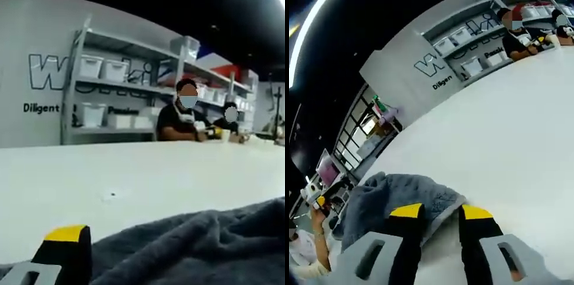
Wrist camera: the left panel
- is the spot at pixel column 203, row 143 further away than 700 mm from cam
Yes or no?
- Yes.
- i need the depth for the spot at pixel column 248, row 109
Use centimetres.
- 434.3 cm.
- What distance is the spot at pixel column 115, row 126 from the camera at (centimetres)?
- 235.0 cm.
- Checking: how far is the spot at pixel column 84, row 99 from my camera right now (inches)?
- 100.2 in.
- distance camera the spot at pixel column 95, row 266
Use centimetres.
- 18.4 cm.
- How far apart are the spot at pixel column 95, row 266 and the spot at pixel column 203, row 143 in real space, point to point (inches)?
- 48.9 in.
